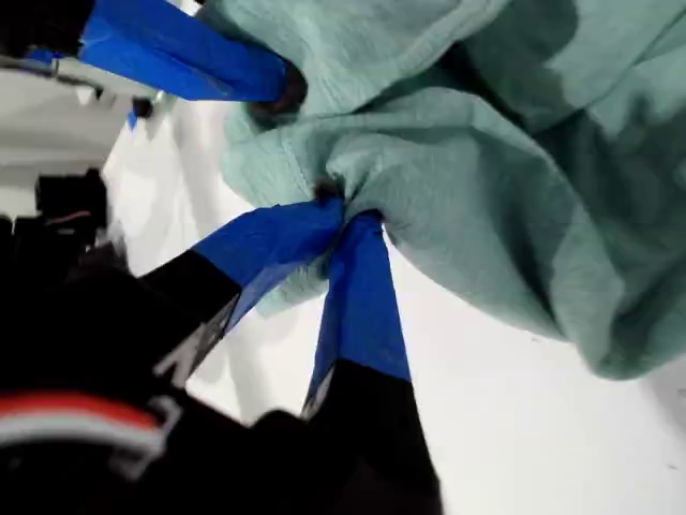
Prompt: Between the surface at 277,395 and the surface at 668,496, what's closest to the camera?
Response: The surface at 668,496

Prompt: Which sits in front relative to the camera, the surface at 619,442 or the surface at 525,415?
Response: The surface at 619,442

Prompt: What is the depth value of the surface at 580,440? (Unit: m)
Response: 0.246m

